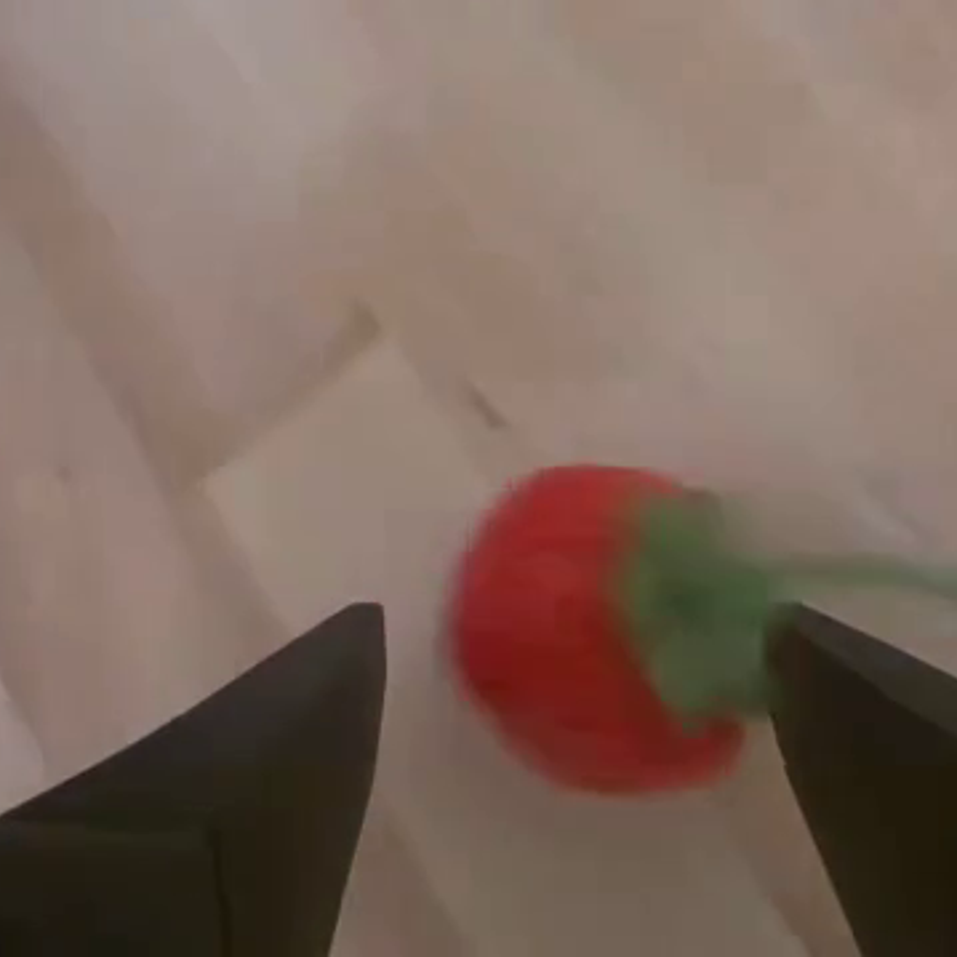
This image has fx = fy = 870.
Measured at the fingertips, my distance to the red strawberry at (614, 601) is 0.005 metres.
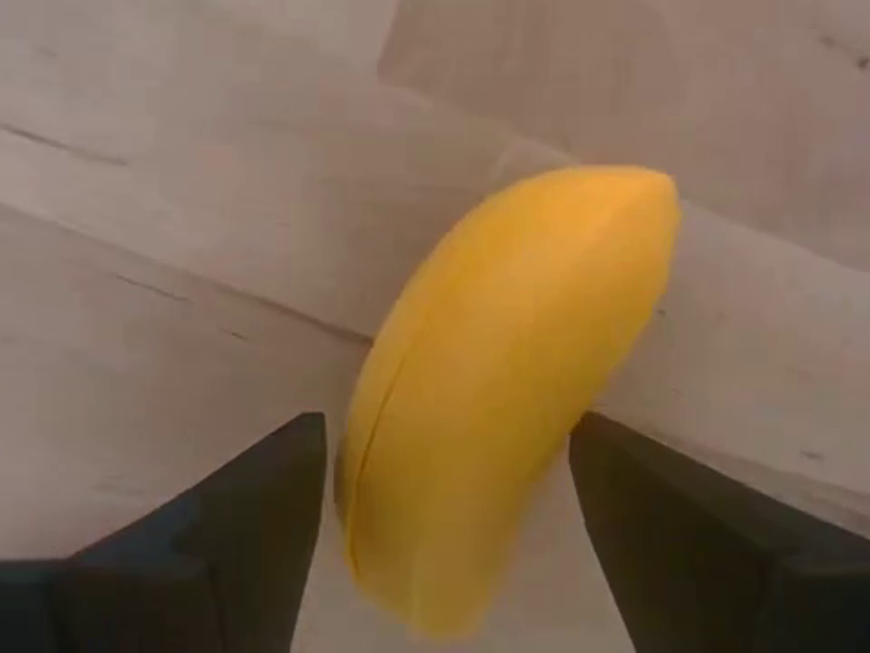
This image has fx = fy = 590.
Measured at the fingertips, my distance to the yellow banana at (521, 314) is 0.028 metres.
